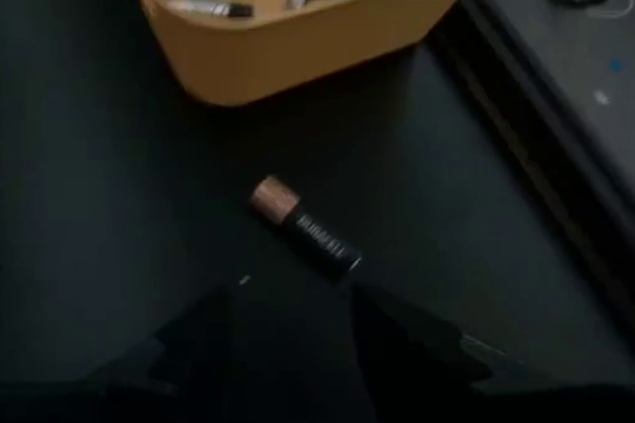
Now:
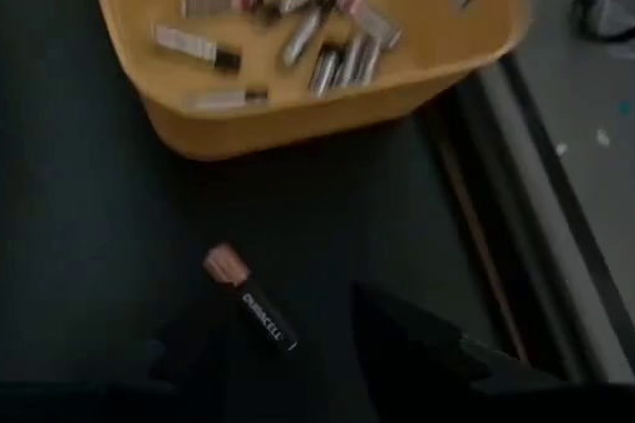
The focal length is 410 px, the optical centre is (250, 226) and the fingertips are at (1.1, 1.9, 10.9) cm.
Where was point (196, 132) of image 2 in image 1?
[217, 52]
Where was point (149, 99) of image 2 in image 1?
[159, 8]
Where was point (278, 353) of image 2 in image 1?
[342, 271]
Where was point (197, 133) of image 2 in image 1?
[218, 53]
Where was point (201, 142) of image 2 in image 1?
[222, 70]
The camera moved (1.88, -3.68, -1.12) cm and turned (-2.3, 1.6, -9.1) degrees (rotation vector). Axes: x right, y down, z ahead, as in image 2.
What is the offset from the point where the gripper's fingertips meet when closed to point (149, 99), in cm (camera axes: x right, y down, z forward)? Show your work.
Match in image 1: (159, 8)
Lens distortion: small
Corrected for the turn = (159, 8) rotated by (2.3, -1.6, 9.1) degrees = (183, -28)
Shift in y = -28 - 99 = -127 px
Pixels from centre = -28 - 226 = -254 px
Depth = (focal length * move down - pixels from centre * move ahead) / shift = (410 * (-3.68) - (-254) * (-1.12)) / (-127) = (-1508.8 - 284.48) / (-127) = -1793.28 / (-127) = 14.1 cm
Right of the camera = (x - centre x) * depth / focal length = (149 - 250) * 14.1 / 410 = -3.5 cm
Down from the camera = (y - centre y) * depth / focal length = (99 - 226) * 14.1 / 410 = -4.4 cm
Offset = (right, down, depth) - fingertips = (-3.5, -4.4, 14.1) - (1.1, 1.9, 10.9) = (-4.6, -6.3, 3.2) cm
Between the fingers? no
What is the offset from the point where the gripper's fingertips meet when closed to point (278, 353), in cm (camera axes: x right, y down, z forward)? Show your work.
Match in image 1: (342, 271)
Lens distortion: small
Corrected for the turn = (342, 271) rotated by (2.3, -1.6, 9.1) degrees = (323, 267)
Shift in y = 267 - 353 = -86 px
Pixels from centre = 267 - 226 = 41 px
Depth = (focal length * move down - pixels from centre * move ahead) / shift = (410 * (-3.68) - 41 * (-1.12)) / (-86) = (-1508.8 - (-45.92)) / (-86) = -1462.88 / (-86) = 17.0 cm
Right of the camera = (x - centre x) * depth / focal length = (278 - 250) * 17.0 / 410 = 1.2 cm
Down from the camera = (y - centre y) * depth / focal length = (353 - 226) * 17.0 / 410 = 5.3 cm
Offset = (right, down, depth) - fingertips = (1.2, 5.3, 17.0) - (1.1, 1.9, 10.9) = (0.1, 3.4, 6.1) cm
Between the fingers? no
